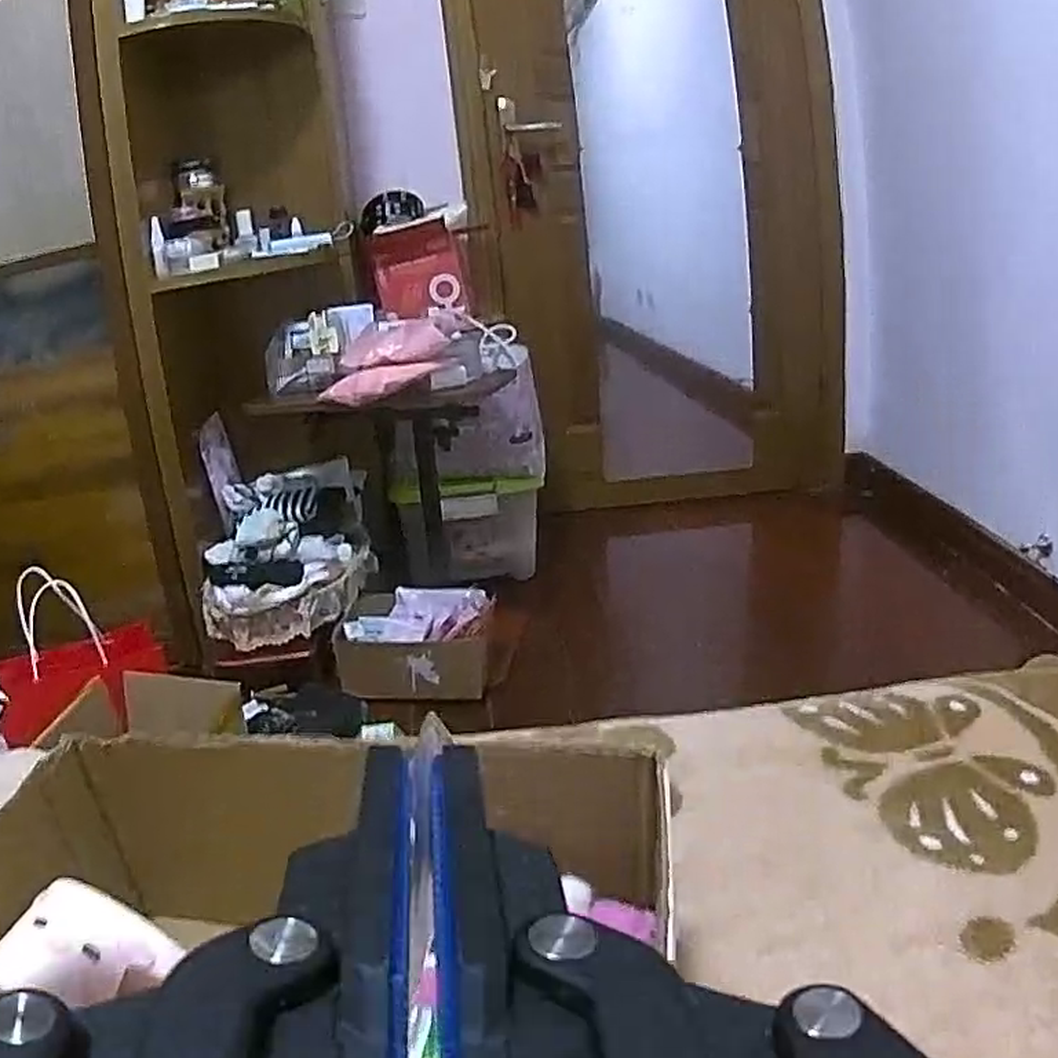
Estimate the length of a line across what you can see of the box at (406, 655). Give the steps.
Actual size ≈ 24.1 cm
Endpoints: (335, 655), (489, 655)
Apparent size = 489 − 335 = 154 px
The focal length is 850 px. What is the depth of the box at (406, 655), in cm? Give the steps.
Depth = focal length × actual size / apparent size = 850 × 24.1 / 154 = 133.0 cm
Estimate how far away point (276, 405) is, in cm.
128.2
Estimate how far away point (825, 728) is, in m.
0.43
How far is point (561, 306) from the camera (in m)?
1.88
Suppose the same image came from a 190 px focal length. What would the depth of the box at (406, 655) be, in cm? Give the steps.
Depth = focal length × actual size / apparent size = 190 × 24.1 / 154 = 29.7 cm
